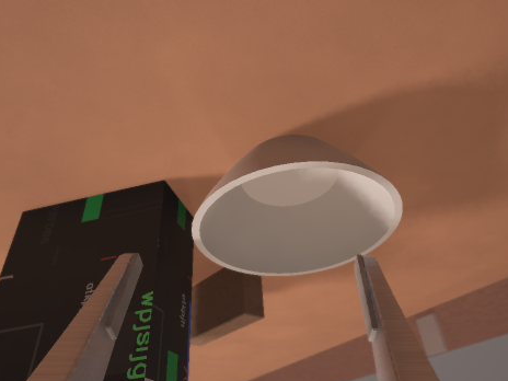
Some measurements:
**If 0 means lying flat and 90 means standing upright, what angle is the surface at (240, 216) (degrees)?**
57 degrees

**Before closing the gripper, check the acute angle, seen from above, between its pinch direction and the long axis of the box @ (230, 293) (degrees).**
46 degrees

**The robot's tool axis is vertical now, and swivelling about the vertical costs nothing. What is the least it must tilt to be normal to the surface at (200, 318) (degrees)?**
90 degrees

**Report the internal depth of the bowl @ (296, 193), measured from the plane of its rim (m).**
0.033 m

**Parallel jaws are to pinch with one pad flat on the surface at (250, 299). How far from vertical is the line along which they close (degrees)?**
90 degrees

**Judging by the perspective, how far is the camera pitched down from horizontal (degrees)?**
38 degrees

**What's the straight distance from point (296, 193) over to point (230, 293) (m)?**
0.102 m

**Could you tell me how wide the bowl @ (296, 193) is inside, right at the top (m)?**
0.091 m

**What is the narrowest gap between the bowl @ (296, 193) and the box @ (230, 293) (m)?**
0.048 m

